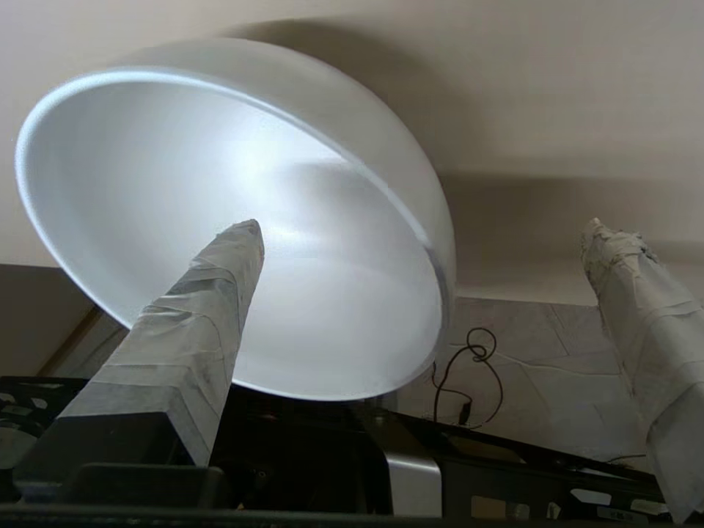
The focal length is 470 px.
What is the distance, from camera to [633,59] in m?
0.12

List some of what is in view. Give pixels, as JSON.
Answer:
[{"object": "dish", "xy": [160, 199]}]

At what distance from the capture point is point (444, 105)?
0.461 ft

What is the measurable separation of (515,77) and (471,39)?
1.6 centimetres

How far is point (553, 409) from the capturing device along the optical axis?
6.243 feet

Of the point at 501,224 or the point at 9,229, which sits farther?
the point at 9,229

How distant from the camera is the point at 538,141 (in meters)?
0.14

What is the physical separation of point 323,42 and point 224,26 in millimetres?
31

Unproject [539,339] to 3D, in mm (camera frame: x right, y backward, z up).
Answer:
(674, -1636, -270)

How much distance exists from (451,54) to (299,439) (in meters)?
0.44

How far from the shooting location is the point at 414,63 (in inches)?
5.27

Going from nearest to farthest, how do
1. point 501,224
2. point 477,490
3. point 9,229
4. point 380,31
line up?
1. point 380,31
2. point 501,224
3. point 9,229
4. point 477,490

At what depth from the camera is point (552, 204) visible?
0.500ft

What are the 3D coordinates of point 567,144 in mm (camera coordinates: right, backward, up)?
(65, -136, 36)

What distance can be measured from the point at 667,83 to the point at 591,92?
0.02 meters

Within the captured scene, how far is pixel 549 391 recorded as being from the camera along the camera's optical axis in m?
1.82

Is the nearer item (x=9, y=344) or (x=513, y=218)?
(x=513, y=218)

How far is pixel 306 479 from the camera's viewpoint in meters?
0.48
